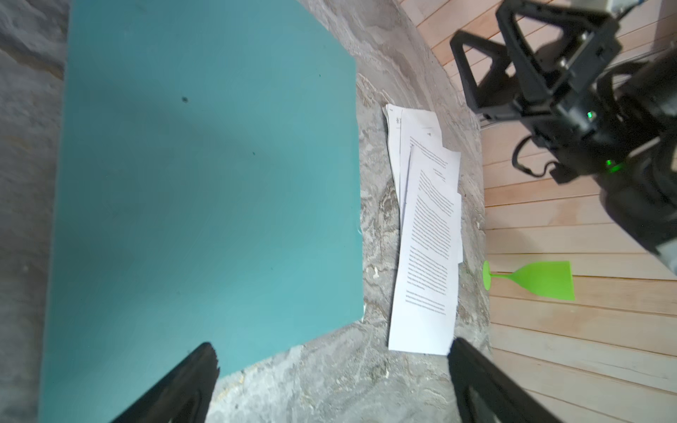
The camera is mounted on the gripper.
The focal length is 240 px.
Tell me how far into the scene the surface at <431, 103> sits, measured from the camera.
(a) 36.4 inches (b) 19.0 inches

b

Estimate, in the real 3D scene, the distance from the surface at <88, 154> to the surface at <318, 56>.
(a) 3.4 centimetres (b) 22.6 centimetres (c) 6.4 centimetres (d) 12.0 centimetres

b

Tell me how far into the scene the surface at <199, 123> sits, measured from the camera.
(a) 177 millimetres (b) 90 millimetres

a

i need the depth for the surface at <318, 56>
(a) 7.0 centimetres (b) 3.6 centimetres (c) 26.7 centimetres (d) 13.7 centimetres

c

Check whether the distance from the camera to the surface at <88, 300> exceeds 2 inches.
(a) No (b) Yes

b

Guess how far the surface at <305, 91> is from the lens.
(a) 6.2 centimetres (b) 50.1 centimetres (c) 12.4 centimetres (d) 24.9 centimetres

d

